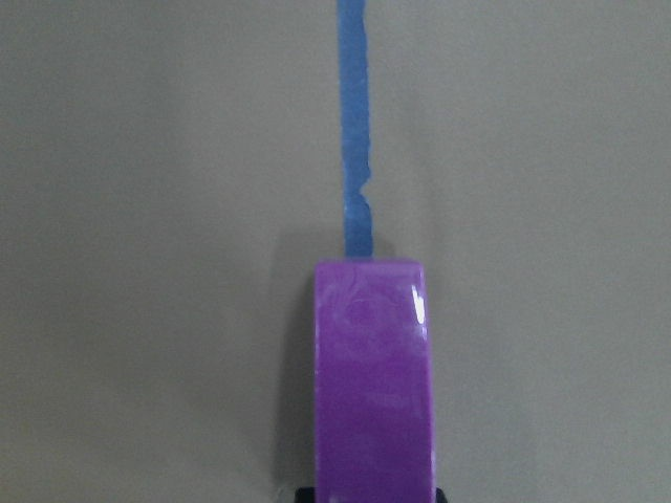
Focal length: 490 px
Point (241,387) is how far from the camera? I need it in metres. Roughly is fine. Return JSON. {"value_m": 0.16}
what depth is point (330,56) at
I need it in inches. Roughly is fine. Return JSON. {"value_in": 6}
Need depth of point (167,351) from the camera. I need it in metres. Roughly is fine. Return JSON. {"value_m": 0.16}
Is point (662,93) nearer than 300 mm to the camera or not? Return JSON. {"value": true}
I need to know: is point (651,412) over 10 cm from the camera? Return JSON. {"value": true}
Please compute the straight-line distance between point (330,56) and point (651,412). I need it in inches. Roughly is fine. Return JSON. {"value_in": 7}
